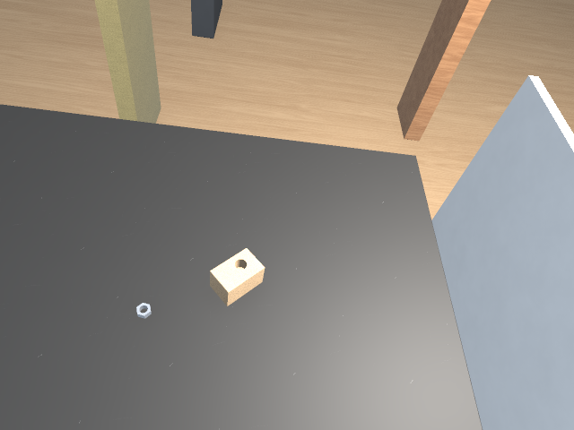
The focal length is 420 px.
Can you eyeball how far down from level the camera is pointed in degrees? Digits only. 51
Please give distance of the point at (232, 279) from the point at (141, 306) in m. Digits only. 0.143
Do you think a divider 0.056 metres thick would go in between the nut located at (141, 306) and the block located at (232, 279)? yes
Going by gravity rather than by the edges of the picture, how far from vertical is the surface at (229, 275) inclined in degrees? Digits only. 90
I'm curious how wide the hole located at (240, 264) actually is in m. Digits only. 0.019
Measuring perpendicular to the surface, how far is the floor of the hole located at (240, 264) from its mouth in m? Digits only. 0.025
